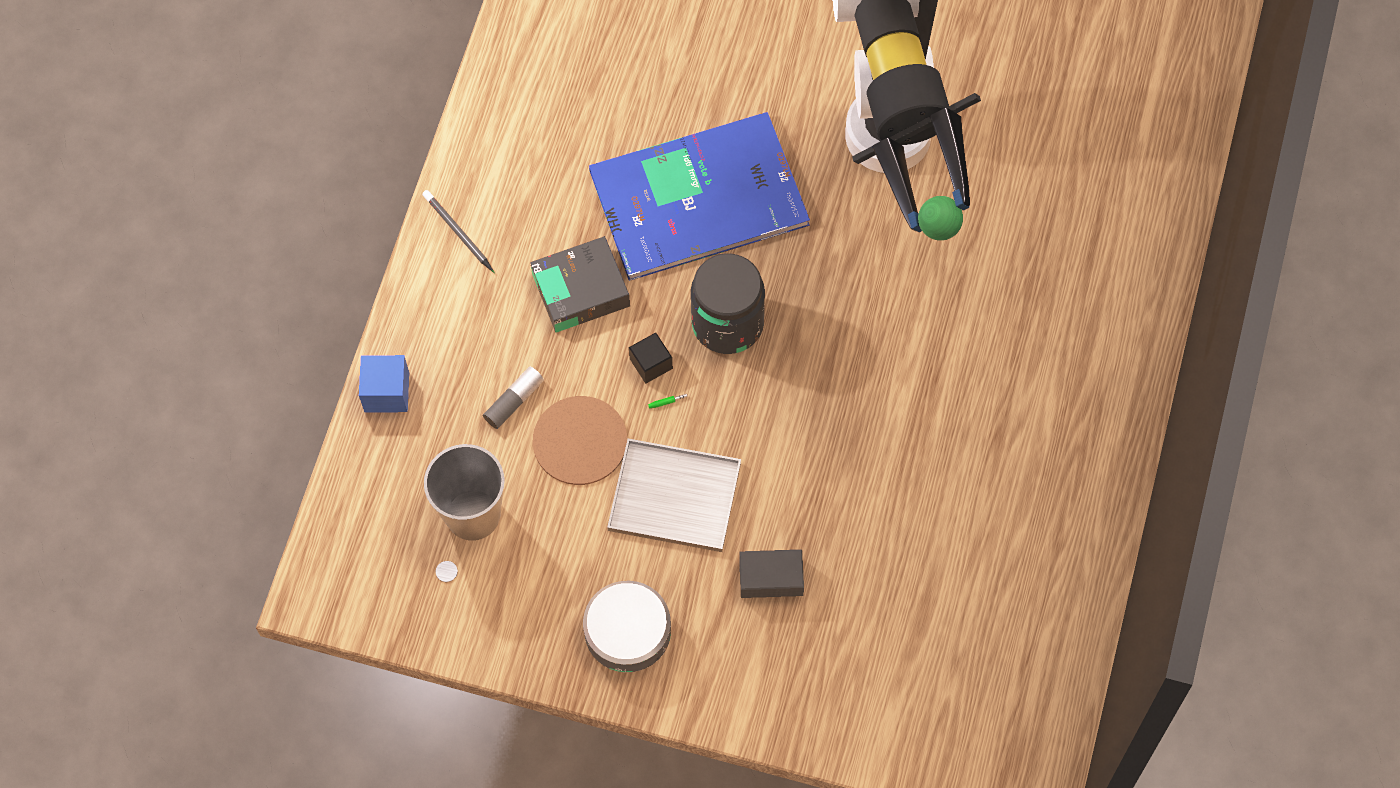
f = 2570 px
The pen at [457, 229] is how far from the camera?
about 269 cm
In this photo, does the box at [580, 284] lie less than 120 cm from the point the shot was taken from?
no
Estimate depth: the coaster at [579, 440].
about 260 cm
